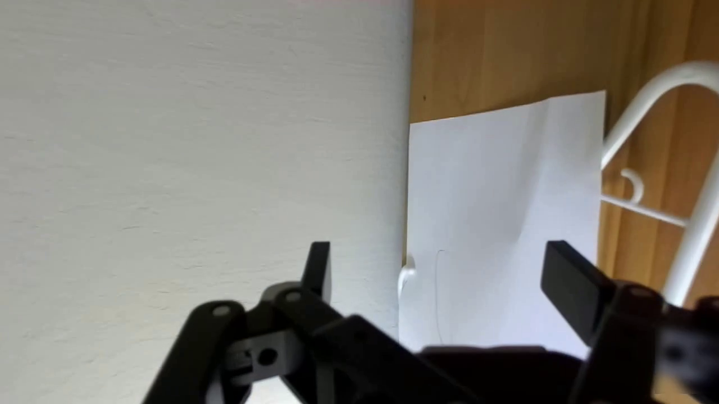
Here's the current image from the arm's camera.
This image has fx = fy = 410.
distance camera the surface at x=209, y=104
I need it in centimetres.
35.3 cm
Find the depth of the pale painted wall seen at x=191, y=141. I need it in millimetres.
354 mm
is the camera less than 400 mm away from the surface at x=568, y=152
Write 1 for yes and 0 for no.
1
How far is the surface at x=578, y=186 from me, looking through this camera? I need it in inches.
7.3 in
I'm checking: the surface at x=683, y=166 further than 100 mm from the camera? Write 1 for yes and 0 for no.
1
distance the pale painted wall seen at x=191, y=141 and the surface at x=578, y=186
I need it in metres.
0.301 m
